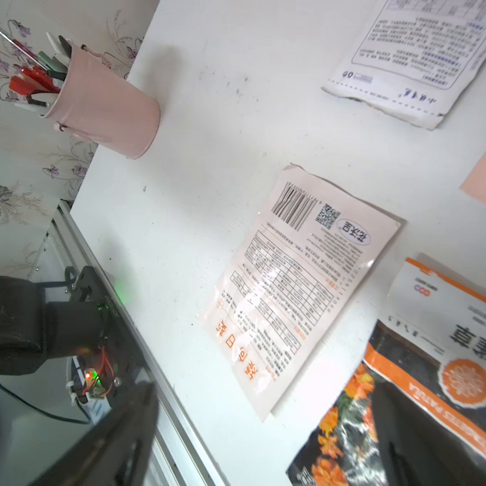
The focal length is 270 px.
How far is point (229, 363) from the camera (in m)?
0.248
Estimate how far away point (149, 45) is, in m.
0.451
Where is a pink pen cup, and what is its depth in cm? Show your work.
Pixel: (101, 108)
Opposite edges: (91, 141), (119, 77)
Span in the image = sqrt((119 - 91)**2 + (141 - 77)**2) = 70 px
True span ~ 8.4 cm
Distance from the camera = focal length * true span / span in the image = 270 * 8.4 / 70 = 32.4 cm
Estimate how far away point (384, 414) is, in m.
0.092
